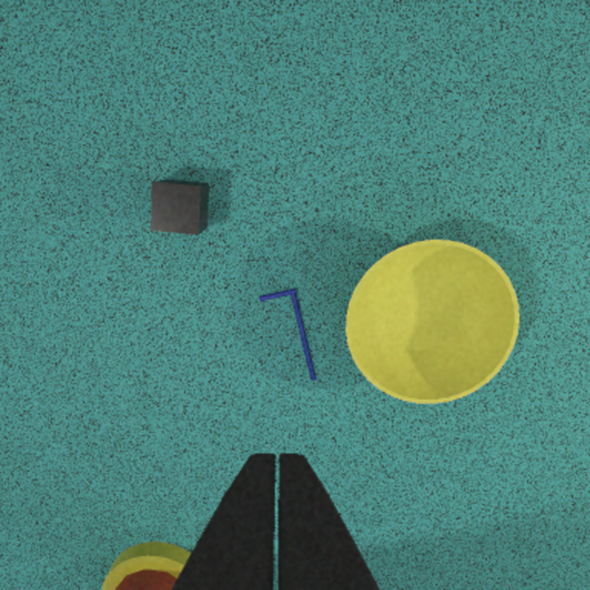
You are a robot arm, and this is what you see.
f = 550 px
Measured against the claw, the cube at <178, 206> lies left.
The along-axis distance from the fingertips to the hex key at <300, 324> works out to 26.5 centimetres.
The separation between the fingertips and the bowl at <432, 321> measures 28.6 centimetres.
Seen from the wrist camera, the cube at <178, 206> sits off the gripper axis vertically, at 5.6 centimetres up.
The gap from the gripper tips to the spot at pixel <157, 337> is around 29.4 centimetres.
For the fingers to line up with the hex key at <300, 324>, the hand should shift 1.6 centimetres to the right.
